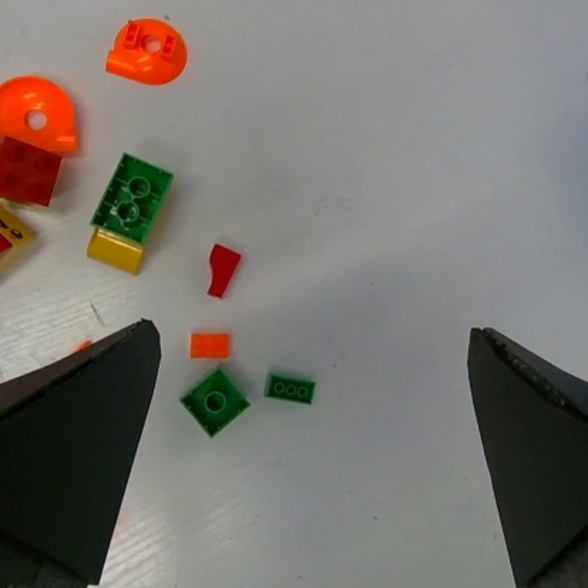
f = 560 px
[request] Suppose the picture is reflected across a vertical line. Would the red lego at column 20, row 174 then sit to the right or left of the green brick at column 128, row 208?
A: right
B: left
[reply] A
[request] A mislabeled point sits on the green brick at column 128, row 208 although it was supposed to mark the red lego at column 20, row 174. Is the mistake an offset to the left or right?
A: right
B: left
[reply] A
